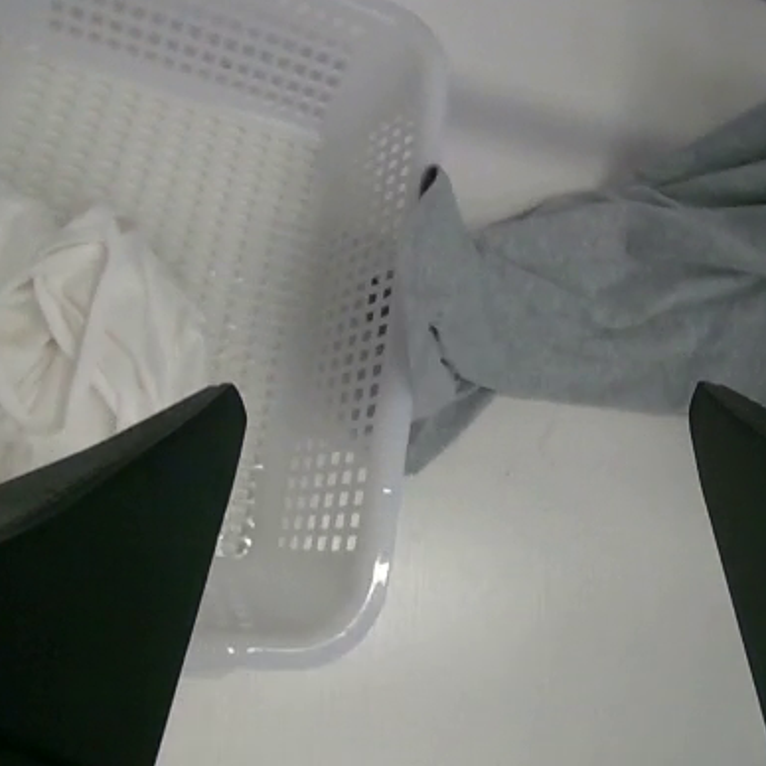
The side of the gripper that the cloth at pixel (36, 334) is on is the left.
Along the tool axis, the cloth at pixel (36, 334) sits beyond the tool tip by 13.4 centimeters.
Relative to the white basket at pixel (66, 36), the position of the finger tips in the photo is lower.
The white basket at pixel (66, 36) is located 41.1 centimeters from the end effector's fingertips.
